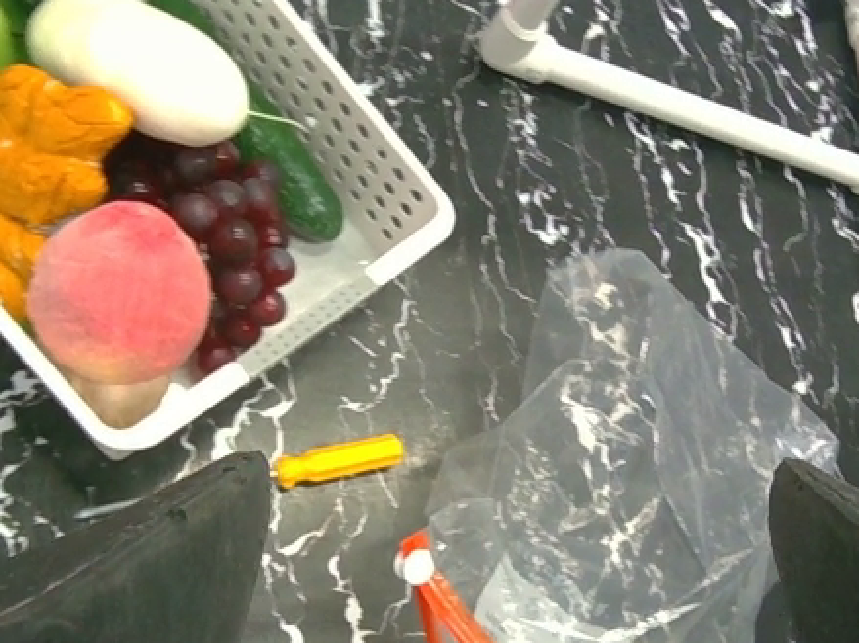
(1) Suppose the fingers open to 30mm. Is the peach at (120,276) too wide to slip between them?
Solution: yes
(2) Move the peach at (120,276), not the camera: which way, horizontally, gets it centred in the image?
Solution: right
